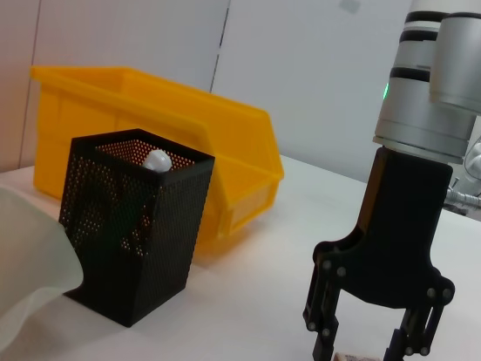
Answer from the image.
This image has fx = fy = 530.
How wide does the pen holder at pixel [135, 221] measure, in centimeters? 9.8 centimeters
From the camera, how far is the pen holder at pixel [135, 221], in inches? 13.3 inches
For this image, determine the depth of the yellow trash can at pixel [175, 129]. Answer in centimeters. 44.2 centimeters
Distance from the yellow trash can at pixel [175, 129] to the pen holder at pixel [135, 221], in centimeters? 12.2 centimeters
